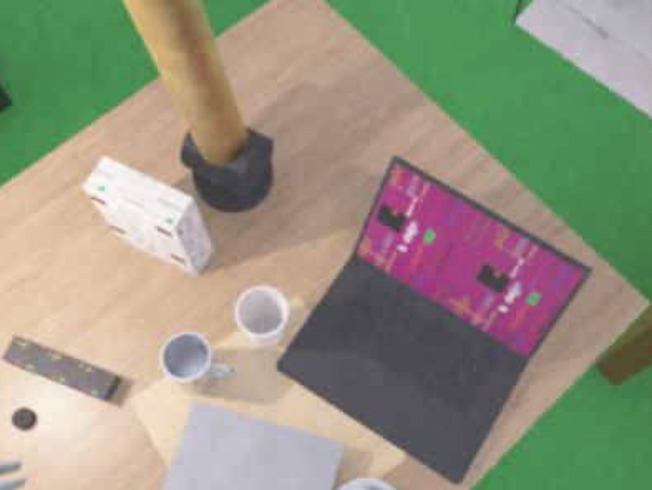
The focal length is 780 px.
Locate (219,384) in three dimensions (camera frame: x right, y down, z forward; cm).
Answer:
(-17.4, 23.0, 129.7)

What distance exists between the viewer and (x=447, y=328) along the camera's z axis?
4.315 ft

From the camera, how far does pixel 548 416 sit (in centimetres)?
213.4

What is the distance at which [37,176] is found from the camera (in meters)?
1.44

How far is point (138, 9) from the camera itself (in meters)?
0.89

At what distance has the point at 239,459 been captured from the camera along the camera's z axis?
121.9cm

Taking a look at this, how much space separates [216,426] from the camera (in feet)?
4.06

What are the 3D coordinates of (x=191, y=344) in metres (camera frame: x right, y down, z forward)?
(-0.217, 0.162, 1.280)

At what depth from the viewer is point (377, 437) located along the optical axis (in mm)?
1261

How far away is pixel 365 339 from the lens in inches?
51.52

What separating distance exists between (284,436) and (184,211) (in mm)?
381

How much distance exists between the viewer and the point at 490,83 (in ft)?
8.33

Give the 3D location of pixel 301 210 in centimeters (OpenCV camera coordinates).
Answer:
(-4.4, -6.2, 141.4)
